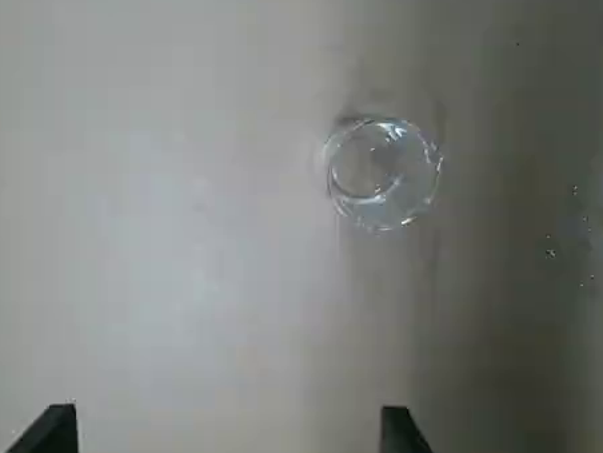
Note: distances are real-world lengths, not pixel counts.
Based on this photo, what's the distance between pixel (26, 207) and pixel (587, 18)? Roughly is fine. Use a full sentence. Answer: A string stretched from pixel (26, 207) to pixel (587, 18) would measure 61 centimetres.
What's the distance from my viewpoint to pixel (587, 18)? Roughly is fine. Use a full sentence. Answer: Pixel (587, 18) sits 53 centimetres from the camera.
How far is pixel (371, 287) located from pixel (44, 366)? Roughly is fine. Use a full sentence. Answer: The straight-line distance between pixel (371, 287) and pixel (44, 366) is 40 centimetres.
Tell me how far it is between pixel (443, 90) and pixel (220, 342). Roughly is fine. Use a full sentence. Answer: The 3D distance between pixel (443, 90) and pixel (220, 342) comes to 37 centimetres.
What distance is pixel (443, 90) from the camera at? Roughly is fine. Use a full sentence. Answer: In this image, the depth of pixel (443, 90) is roughly 54 centimetres.
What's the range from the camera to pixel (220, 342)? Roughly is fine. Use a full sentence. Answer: From the lens, pixel (220, 342) is about 59 centimetres away.
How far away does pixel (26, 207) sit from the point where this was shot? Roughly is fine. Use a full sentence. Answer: The range from the camera to pixel (26, 207) is 55 centimetres.
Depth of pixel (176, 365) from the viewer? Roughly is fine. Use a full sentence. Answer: The camera is separated from pixel (176, 365) by 60 centimetres.
